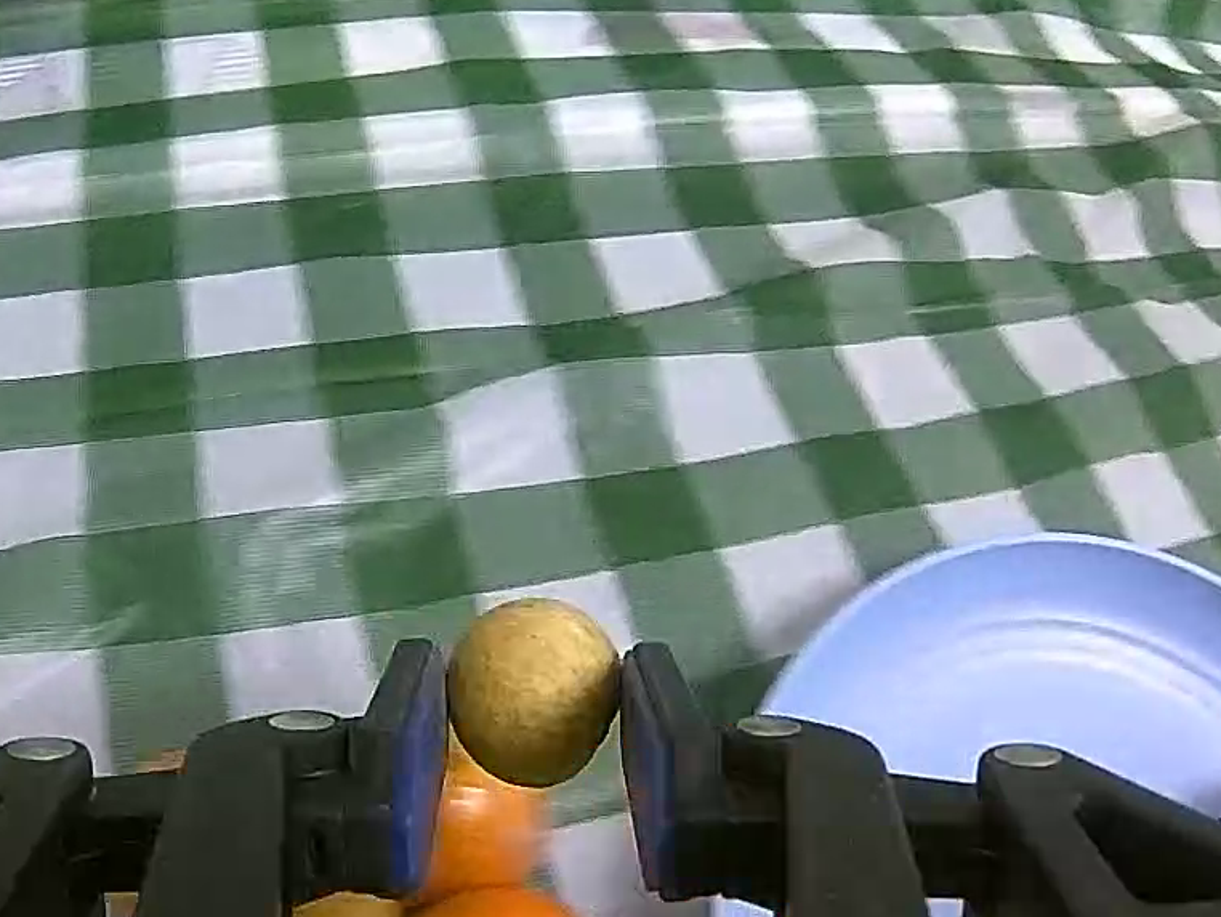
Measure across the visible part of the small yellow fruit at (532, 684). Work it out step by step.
Real size ≈ 2.3 cm
Opposite edges: (532, 598), (532, 786)
Size in pixels = 786 − 598 = 188 px
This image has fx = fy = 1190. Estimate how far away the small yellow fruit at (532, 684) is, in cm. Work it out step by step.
Distance from the camera = focal length × real size ÷ size in pixels = 1190 × 2.3 ÷ 188 = 14.6 cm
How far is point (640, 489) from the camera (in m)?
0.334
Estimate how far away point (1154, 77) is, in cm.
52.8
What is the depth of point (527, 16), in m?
0.450
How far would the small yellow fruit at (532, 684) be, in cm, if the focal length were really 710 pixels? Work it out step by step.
Distance from the camera = focal length × real size ÷ size in pixels = 710 × 2.3 ÷ 188 = 8.7 cm
